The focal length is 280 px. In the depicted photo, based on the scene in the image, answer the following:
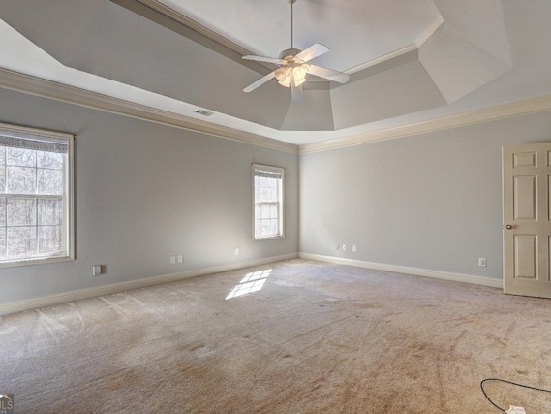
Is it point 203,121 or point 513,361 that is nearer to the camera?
point 513,361

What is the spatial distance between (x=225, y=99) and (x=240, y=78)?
398mm

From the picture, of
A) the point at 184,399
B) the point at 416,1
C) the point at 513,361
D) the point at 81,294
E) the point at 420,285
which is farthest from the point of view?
the point at 420,285

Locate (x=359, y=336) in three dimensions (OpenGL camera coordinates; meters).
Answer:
(0.79, -1.22, -2.70)

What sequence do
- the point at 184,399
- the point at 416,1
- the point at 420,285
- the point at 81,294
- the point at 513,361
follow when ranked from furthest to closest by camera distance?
the point at 420,285, the point at 81,294, the point at 416,1, the point at 513,361, the point at 184,399

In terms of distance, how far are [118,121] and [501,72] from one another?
4.94 meters

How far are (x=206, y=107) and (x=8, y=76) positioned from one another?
2288mm

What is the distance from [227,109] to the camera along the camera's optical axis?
437 cm

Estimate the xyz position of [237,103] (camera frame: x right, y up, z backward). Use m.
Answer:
(-0.60, 1.62, -4.40)

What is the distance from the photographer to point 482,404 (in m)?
1.81

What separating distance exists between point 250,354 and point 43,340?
1.95 meters

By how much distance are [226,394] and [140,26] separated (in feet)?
11.5

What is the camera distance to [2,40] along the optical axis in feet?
8.39

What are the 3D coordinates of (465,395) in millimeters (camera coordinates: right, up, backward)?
(1230, -1222, -1902)

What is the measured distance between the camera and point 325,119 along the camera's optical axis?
527 centimetres

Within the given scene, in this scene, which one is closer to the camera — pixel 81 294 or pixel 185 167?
pixel 81 294

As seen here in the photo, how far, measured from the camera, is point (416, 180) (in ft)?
17.2

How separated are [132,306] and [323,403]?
264 centimetres

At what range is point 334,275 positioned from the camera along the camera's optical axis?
5095mm

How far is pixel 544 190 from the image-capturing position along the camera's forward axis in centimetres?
395

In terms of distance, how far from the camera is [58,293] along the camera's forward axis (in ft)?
11.3

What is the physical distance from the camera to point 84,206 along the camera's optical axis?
3665mm

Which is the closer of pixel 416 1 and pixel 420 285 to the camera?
pixel 416 1
